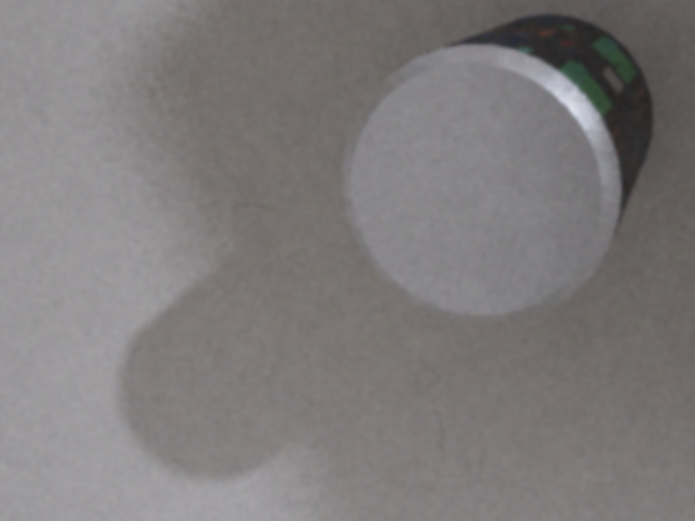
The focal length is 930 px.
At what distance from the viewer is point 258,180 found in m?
0.386

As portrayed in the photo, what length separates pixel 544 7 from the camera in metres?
0.324

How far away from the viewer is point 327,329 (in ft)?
1.300

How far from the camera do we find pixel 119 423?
456 mm
